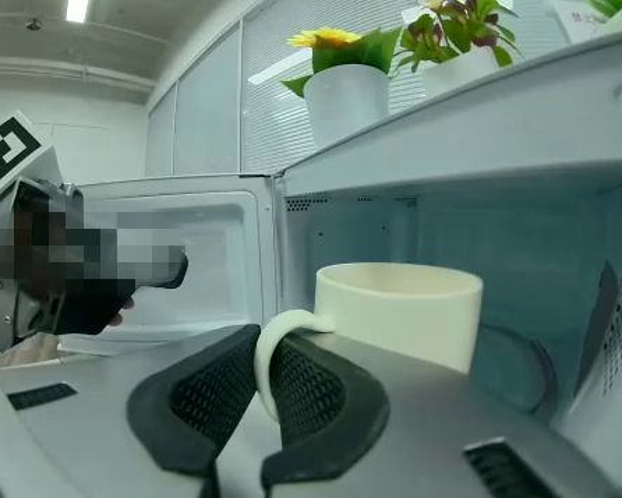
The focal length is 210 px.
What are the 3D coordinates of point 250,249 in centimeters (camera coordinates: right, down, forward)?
(-7.5, 0.1, 25.6)

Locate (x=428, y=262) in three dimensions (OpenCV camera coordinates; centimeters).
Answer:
(21.4, 2.8, 37.4)

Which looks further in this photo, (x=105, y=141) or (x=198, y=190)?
(x=105, y=141)

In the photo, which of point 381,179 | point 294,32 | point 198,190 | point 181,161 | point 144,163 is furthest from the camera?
point 144,163

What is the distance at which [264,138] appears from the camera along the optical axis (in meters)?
1.015

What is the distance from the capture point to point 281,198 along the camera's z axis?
10.04 inches

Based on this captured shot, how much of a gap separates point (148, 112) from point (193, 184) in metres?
2.977

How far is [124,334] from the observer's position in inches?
8.33

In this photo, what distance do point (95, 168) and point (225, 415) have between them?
10.008ft

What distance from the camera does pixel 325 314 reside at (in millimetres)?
107

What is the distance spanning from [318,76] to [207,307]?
0.315 m

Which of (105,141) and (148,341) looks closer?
(148,341)

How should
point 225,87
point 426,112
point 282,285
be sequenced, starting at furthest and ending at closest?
point 225,87, point 282,285, point 426,112

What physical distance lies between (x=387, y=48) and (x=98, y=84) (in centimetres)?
343.5

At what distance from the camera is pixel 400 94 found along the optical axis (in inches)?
25.92

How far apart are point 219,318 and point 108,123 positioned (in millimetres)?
3124

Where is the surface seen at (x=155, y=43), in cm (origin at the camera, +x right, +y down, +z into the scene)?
(-167.3, -233.2, 129.6)

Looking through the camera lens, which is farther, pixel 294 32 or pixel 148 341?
pixel 294 32

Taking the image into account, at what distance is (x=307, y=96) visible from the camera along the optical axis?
21.3 cm

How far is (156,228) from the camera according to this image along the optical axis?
0.706 feet

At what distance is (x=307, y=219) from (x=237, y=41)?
1.619m

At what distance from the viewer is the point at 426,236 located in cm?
37.2

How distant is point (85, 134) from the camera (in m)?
1.382
